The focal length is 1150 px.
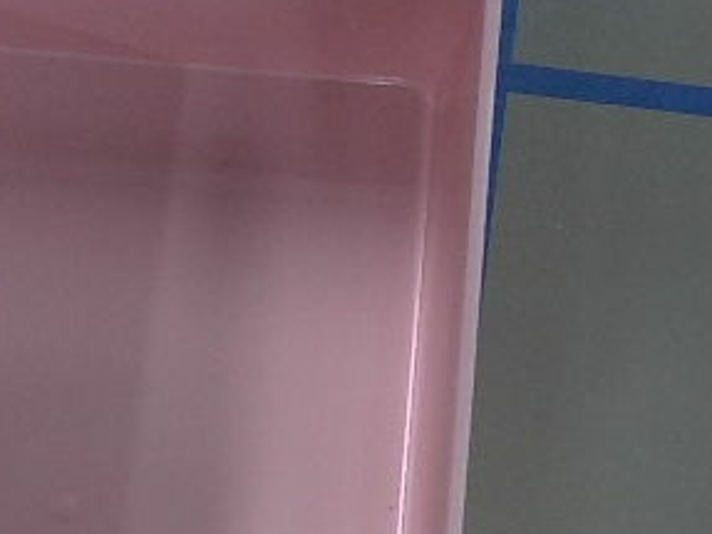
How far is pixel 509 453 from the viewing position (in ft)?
1.26

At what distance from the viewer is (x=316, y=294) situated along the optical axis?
0.39 m

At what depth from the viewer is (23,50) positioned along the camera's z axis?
39.9 centimetres

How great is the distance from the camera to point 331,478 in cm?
38.1

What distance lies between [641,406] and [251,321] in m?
0.14

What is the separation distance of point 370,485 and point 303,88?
136 mm

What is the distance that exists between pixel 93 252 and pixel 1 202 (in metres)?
0.04

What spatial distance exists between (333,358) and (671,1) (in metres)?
0.17

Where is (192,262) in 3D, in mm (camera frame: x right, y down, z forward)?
(-55, -1, 390)

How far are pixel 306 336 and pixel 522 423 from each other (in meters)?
0.08

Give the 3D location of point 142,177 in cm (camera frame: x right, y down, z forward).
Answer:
(-7.1, -3.0, 39.3)

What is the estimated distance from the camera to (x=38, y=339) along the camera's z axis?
1.270 feet

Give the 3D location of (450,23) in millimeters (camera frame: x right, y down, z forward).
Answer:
(27, -69, 335)

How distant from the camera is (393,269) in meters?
0.39

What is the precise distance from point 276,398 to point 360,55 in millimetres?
116

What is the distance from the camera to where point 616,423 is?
38.3 centimetres

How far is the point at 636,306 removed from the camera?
0.39 meters

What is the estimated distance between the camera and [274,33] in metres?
0.37
